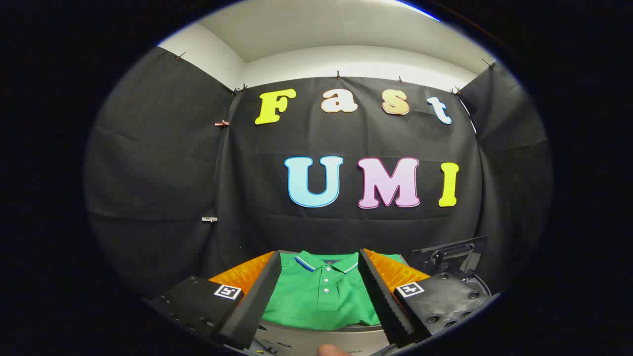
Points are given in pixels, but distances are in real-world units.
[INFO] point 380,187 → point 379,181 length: 36 mm.
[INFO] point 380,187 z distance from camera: 867 mm.
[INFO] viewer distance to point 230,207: 946 mm.
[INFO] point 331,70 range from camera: 975 mm.
